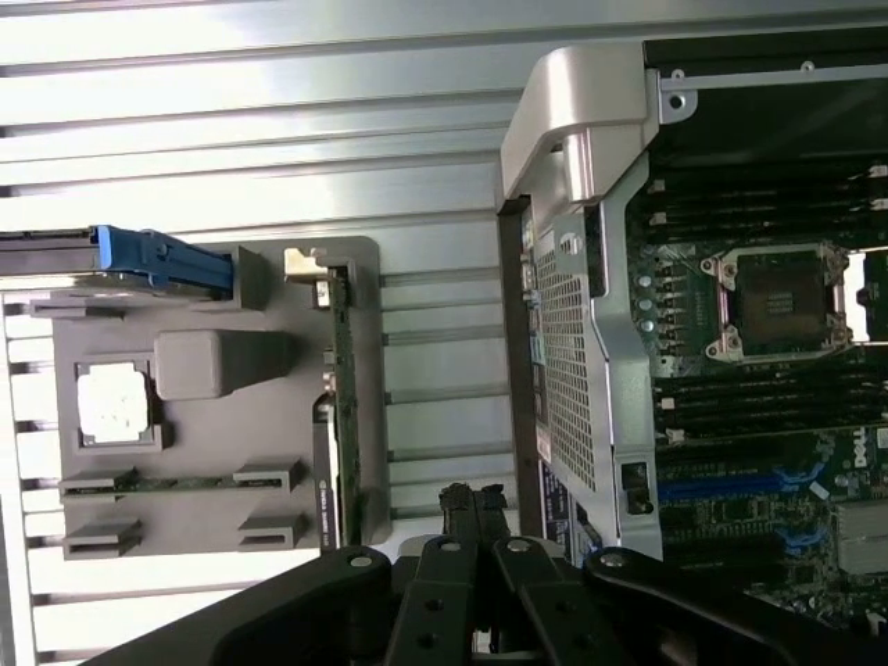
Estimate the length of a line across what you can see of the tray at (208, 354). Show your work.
Physical size ≈ 21.4 cm
Edge pixels: (60, 404), (382, 389)
Size in the image = sqrt((382 - 60)^2 + (404 - 389)^2) = 322 px
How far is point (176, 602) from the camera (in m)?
0.374
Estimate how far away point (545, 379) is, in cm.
31.5
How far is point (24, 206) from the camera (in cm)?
36.9
